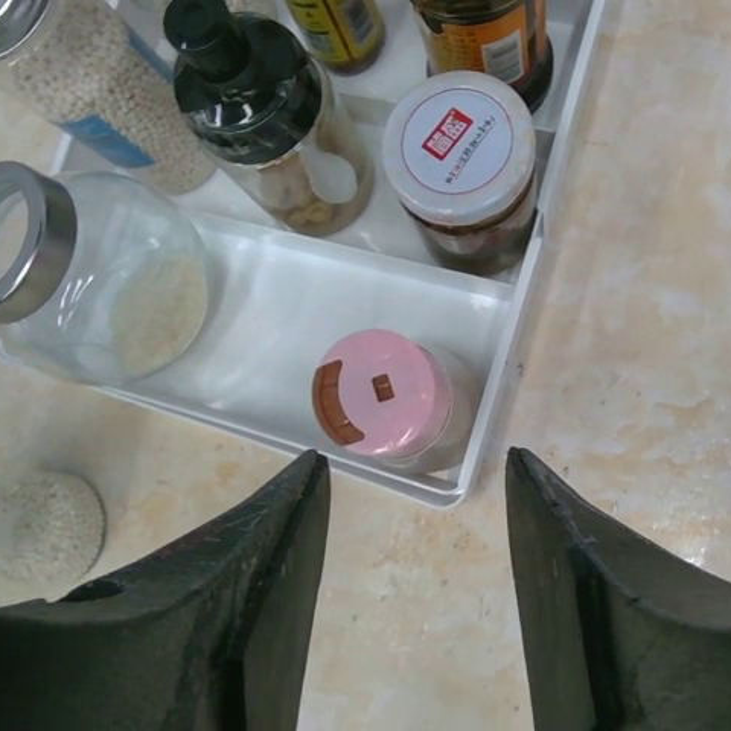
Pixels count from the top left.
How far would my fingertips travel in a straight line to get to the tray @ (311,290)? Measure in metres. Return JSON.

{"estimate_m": 0.236}

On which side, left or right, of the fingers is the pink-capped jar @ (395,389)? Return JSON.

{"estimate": "left"}

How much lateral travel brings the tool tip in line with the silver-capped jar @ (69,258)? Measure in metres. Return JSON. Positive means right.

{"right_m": -0.150}

